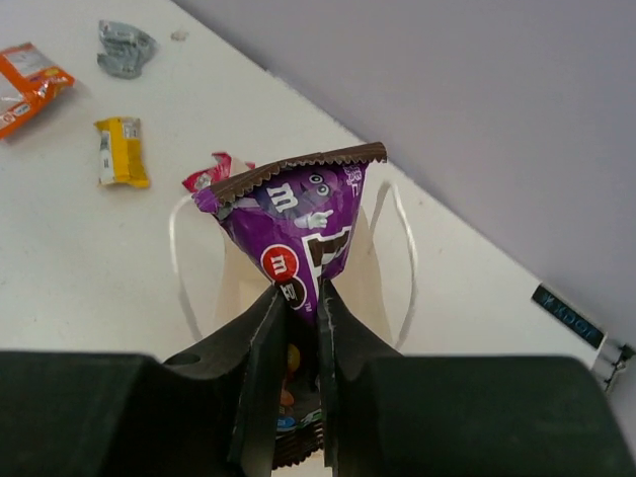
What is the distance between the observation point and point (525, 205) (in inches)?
20.46

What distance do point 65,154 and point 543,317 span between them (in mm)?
728

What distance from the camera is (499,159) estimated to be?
500 mm

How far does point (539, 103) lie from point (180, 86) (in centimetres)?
52.8

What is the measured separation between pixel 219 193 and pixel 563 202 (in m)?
0.490

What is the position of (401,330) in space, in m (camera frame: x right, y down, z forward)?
(0.103, 0.114, 0.488)

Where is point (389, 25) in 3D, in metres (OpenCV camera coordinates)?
(0.087, -0.258, 0.480)

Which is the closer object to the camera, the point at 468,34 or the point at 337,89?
the point at 468,34

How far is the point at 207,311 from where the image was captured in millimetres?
505

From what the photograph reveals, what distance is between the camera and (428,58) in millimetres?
473

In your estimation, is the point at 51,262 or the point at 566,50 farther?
the point at 51,262

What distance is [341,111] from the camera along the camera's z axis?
644mm

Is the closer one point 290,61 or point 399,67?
point 399,67

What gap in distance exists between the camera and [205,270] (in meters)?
0.527

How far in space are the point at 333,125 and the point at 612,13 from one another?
1.292 feet

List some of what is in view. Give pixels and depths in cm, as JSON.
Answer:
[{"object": "purple packet", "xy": [300, 213], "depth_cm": 12.0}]

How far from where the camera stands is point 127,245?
20.83 inches

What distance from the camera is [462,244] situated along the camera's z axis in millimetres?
591
